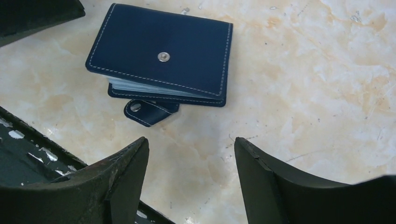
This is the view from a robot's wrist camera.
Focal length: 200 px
Input: How much jaw opening does the card holder at pixel (163, 51) require? I need it in cm. No need to be exact. Return JSON.
Output: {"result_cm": 11}
Input: How far from the camera would you say the card holder at pixel (163, 51) is? I need it in cm. No need to be exact. Return JSON.
Output: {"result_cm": 16}
